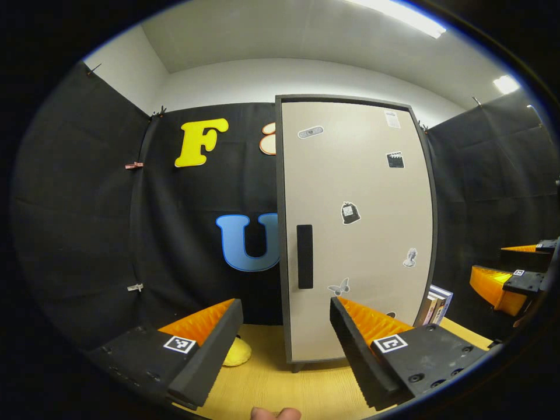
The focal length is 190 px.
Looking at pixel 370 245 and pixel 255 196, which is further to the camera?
pixel 255 196

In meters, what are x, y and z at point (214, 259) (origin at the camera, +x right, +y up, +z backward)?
(-0.304, -0.260, -0.797)

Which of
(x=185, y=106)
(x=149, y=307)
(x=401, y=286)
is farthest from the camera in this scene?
(x=185, y=106)

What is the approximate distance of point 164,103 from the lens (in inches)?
35.56

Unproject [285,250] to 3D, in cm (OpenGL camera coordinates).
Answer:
(1.1, -9.3, -37.0)

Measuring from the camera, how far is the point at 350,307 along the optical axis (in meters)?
0.118

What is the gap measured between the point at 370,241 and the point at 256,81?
1.245m

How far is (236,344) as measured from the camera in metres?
0.483

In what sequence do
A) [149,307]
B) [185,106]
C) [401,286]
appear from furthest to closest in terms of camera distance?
1. [185,106]
2. [149,307]
3. [401,286]

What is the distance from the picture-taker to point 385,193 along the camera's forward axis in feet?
1.136

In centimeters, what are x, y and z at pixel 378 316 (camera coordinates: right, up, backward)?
(6.7, -8.3, -9.5)

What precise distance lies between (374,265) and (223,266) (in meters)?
0.668

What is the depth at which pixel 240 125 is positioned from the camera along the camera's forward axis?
0.888 m

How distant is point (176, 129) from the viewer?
86.0 centimetres

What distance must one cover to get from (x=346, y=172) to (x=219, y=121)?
838 millimetres

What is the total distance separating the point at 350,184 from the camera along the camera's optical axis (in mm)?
358

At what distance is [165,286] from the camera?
29.92 inches

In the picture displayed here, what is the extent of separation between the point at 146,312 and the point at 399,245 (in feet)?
3.802

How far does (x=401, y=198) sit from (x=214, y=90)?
124.7 cm

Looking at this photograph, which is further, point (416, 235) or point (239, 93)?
point (239, 93)

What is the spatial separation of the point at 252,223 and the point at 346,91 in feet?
3.728

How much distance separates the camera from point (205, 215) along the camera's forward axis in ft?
2.666

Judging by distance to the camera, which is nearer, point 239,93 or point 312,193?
point 312,193
